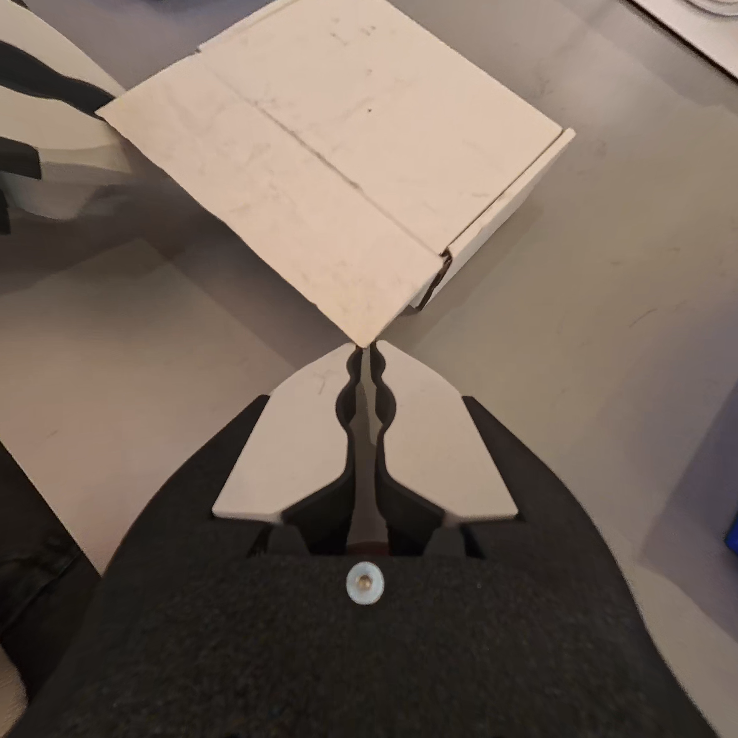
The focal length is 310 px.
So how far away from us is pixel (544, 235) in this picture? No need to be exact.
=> Depth: 8 inches.
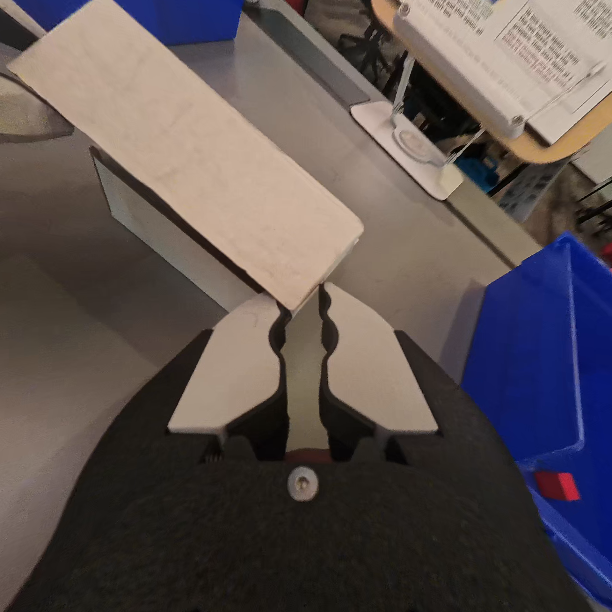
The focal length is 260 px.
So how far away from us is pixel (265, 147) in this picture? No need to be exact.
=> Depth: 5 inches.
